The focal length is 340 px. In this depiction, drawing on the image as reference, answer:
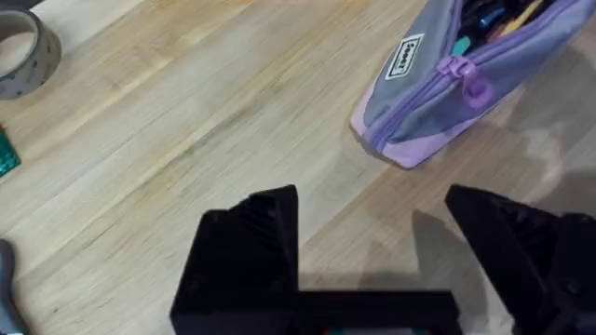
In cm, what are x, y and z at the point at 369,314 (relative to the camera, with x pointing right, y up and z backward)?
(2.2, -4.3, -10.2)

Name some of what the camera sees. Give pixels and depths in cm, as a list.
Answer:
- bag [466, 79]: 21.0 cm

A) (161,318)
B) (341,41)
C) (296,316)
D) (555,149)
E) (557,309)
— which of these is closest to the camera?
(296,316)

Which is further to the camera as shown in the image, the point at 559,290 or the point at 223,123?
the point at 223,123

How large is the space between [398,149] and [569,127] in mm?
156

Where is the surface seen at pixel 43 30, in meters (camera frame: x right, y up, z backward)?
(-0.256, 0.143, -0.344)

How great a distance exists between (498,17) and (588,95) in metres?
0.115

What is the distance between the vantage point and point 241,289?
122 millimetres

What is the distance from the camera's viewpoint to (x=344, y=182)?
0.291 meters

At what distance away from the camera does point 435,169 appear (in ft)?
0.949

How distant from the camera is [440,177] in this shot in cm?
28.7

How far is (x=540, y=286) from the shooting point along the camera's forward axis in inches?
5.45

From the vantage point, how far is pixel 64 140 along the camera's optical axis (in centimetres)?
32.6

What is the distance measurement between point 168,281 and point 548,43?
0.325m

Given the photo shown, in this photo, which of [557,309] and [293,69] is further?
[293,69]

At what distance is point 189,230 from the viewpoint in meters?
0.287

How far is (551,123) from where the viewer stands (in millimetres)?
295

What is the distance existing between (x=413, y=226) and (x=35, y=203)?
333 mm
